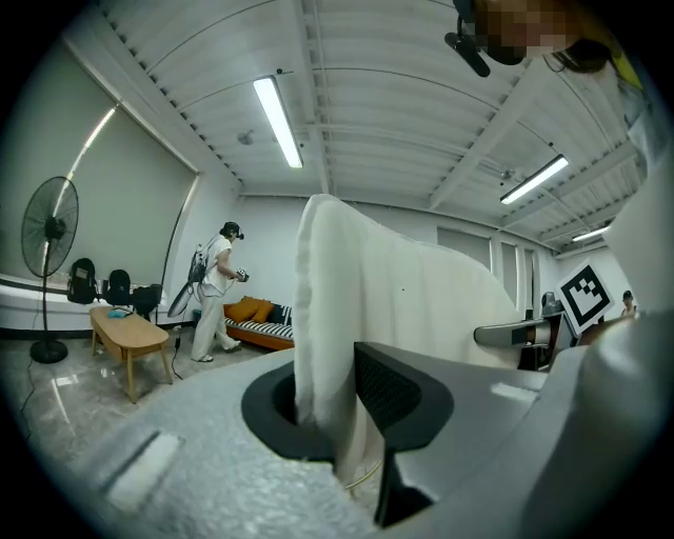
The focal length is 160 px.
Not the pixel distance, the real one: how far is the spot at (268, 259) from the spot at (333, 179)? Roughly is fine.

1.9 m

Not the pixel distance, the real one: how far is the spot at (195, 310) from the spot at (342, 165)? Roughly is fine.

3.5 m

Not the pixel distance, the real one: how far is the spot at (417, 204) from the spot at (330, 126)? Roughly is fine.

2.0 m

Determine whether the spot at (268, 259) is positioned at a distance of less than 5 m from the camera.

yes

